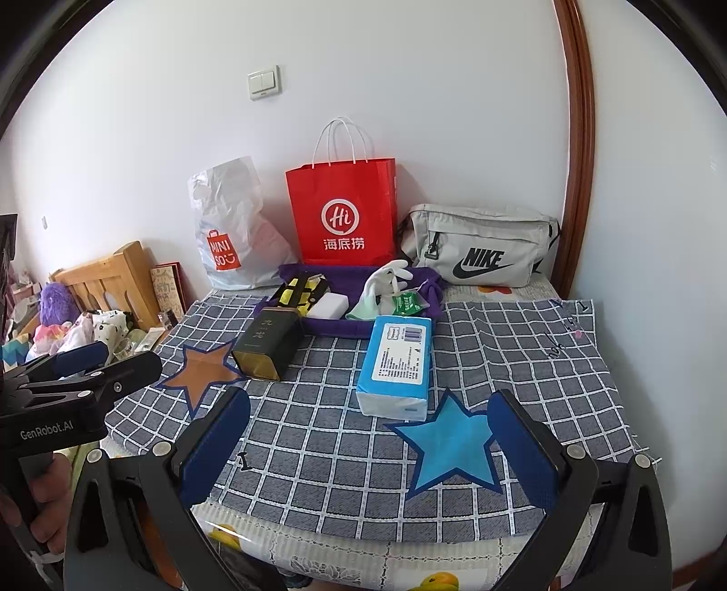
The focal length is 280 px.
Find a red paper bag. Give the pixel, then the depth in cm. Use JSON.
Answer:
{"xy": [343, 213], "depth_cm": 59.0}

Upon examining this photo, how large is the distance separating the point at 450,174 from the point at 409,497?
0.671m

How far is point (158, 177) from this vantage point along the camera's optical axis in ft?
2.178

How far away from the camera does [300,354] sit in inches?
18.67

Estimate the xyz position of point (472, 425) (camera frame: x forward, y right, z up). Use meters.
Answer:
(0.327, 0.135, -0.152)

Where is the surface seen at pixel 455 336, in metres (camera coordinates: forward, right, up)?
(0.484, 0.153, -0.049)

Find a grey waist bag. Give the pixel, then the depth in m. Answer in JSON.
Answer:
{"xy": [477, 245], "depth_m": 0.567}

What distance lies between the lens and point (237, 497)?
25.8 centimetres

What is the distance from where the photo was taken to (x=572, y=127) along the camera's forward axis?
460 mm

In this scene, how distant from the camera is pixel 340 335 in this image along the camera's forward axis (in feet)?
1.622

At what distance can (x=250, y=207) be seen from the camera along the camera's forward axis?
1.770 feet

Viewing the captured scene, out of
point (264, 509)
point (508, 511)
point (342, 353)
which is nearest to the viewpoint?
point (508, 511)

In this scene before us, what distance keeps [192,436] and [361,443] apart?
28.8cm

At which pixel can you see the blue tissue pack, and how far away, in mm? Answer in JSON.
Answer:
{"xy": [396, 363], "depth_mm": 365}

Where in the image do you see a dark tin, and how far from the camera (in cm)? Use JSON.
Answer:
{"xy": [268, 343], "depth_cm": 40.7}

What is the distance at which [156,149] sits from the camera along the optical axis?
0.608 metres

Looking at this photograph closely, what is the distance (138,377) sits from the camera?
0.365 feet

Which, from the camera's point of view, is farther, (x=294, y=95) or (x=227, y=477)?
(x=294, y=95)

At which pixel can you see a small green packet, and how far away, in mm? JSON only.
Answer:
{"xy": [406, 304], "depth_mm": 520}

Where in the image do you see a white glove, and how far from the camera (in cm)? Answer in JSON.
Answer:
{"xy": [386, 277], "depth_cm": 57.8}

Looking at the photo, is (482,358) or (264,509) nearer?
(264,509)

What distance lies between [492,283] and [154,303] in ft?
3.872

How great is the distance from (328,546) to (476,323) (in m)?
0.438
